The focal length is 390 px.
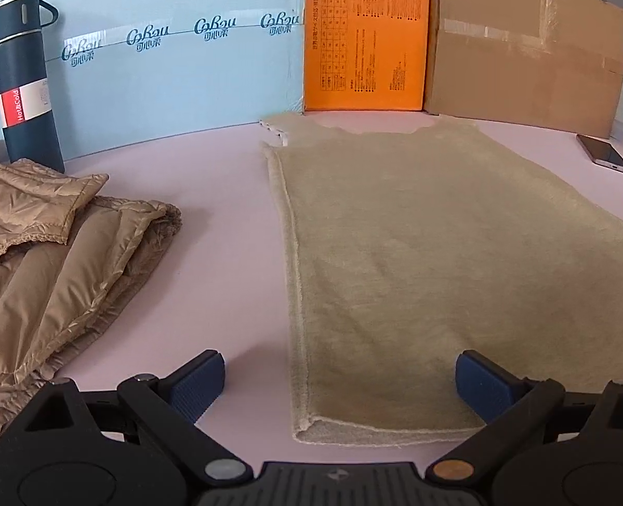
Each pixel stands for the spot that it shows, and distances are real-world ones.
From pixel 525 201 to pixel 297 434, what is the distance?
27.4 cm

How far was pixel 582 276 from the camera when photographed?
0.209 meters

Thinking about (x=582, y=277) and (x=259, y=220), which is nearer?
(x=582, y=277)

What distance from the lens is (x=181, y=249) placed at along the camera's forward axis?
0.799 feet

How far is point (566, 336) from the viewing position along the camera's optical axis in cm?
16.9

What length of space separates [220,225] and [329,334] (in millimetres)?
130

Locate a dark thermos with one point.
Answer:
[24, 81]

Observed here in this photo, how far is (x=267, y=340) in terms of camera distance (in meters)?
0.177

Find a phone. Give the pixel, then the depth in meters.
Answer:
[606,154], 0.465 meters

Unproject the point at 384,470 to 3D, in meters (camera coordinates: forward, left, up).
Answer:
(0.059, -0.012, -0.038)

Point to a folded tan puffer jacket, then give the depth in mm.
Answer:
[26,257], 195 mm

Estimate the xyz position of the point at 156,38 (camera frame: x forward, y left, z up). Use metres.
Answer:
(0.410, 0.200, 0.271)

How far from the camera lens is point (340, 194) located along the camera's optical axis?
0.296 meters

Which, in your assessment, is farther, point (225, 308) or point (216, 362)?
point (225, 308)

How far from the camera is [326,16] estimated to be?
51.5 centimetres

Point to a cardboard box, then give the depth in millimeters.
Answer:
[525, 55], 511 millimeters

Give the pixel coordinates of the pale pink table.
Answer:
[213, 257]

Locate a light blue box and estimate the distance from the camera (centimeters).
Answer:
[172,55], 43.0 centimeters

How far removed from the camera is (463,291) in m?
0.204

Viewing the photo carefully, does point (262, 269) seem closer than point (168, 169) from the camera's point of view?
Yes

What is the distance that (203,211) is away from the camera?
289mm

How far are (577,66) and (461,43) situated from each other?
0.240 metres

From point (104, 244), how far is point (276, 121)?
0.353 m
